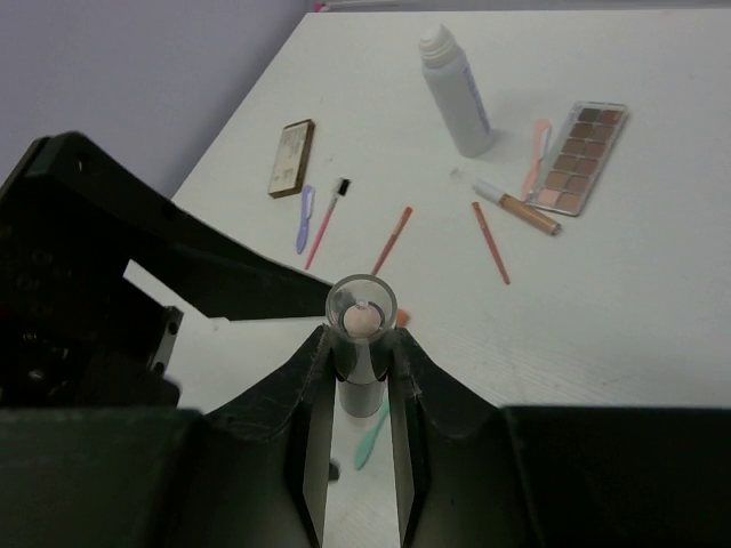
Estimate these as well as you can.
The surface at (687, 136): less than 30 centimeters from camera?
Nope
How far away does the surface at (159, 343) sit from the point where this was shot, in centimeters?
About 19.0 centimeters
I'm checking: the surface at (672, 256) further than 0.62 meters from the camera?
Nope
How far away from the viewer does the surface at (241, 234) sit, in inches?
About 25.3 inches
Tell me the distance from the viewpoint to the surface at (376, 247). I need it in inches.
About 20.4 inches
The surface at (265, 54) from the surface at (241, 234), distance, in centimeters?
About 41.1 centimeters
